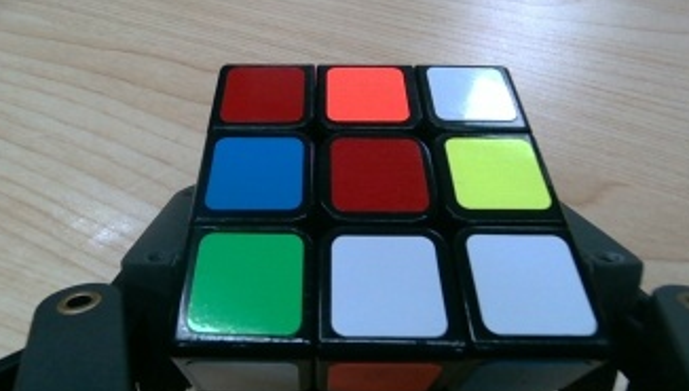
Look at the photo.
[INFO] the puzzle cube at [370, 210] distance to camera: 7.1 cm
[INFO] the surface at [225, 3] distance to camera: 18.6 cm
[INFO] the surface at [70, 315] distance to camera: 6.2 cm
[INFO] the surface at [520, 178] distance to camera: 7.5 cm
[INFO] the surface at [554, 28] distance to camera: 18.7 cm
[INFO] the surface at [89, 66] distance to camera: 16.3 cm
